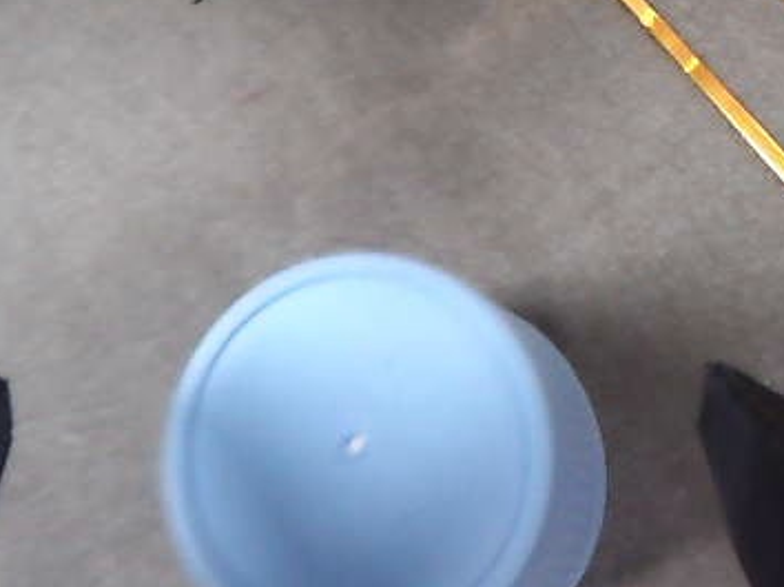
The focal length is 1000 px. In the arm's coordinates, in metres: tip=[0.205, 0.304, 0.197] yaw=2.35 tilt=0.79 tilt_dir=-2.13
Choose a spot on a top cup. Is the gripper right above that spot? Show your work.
Top cup: pixel (370, 452)
Going straight down, the gripper lands at: (430, 455)
Offset right in the picture ≈ -0.011 m
Offset up in the picture ≈ 0.001 m
Picture right, in the arm's axes = (cos(yaw), sin(yaw)) = (cos(2.35), sin(2.35)) = (-0.703, 0.711)
Picture up, in the arm's axes = (-sin(yaw), cos(yaw)) = (-0.711, -0.703)
Move = offset right × picture right + offset up × picture up = -0.011 × (-0.703, 0.711) + 0.001 × (-0.711, -0.703) = (0.007, -0.009) m
Goal = tip + move = (0.205, 0.304) + (0.007, -0.009) = (0.212, 0.295) m
Distance to move = √(0.007² + (-0.009)²) = 0.011 m
Lined up (within 0.02 m)? 0.011 < 0.02, so yes
